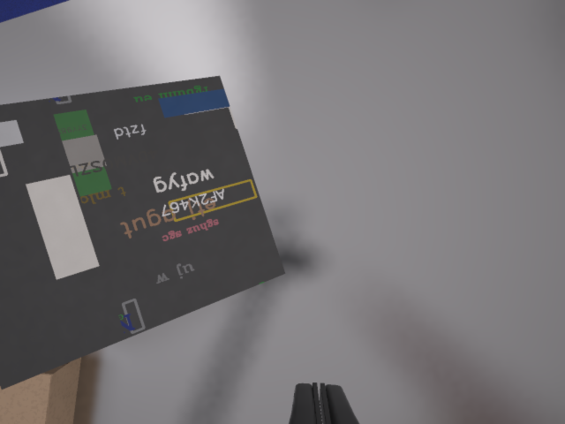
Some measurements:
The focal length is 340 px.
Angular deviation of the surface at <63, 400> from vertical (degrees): 0
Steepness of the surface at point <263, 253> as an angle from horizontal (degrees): 22
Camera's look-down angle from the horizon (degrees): 89
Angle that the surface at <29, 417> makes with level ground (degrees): 0
